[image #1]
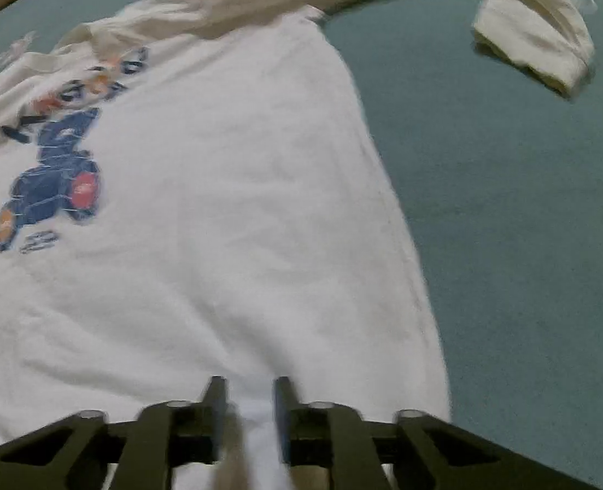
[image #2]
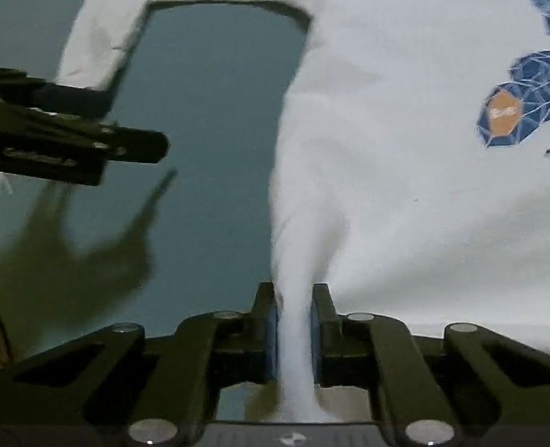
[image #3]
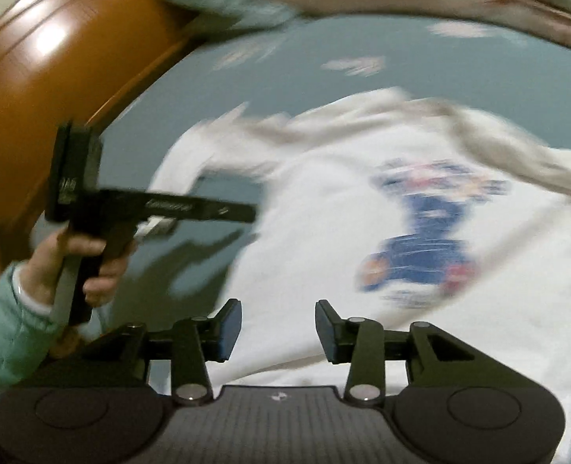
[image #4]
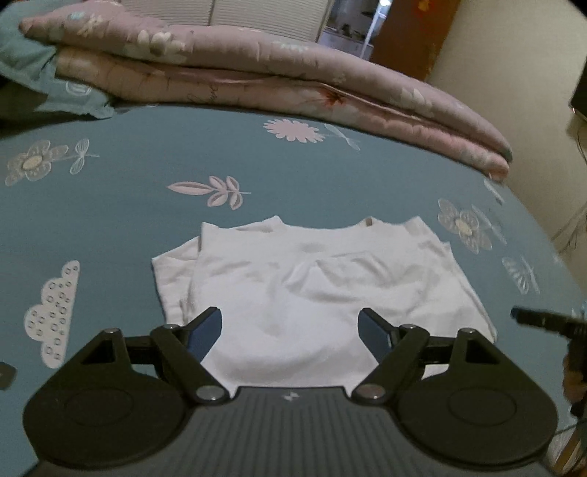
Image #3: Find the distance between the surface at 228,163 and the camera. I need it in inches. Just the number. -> 16.9
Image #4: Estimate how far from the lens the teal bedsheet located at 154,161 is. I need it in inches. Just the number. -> 16.1
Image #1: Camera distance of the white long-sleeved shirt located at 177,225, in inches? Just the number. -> 8.3
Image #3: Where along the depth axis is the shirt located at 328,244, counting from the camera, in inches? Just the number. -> 12.1
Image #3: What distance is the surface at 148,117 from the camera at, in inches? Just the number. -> 28.2
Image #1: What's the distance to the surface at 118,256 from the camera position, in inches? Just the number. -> 8.2
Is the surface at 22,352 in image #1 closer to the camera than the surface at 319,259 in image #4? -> Yes
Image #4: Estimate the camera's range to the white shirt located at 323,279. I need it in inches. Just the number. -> 12.7
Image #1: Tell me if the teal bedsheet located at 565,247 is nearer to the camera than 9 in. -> Yes
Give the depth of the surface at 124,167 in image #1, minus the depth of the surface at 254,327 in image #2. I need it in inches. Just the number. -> 5.5
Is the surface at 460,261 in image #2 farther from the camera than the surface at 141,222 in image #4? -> No
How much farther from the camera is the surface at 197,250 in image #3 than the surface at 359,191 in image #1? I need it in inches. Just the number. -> 6.8
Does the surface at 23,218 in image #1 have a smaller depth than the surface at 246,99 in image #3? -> Yes
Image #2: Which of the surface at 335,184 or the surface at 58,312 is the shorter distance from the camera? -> surface at 335,184
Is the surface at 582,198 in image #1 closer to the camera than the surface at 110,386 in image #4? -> No
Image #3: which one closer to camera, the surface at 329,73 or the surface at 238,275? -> surface at 238,275
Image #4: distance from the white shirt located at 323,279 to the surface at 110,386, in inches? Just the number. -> 11.0
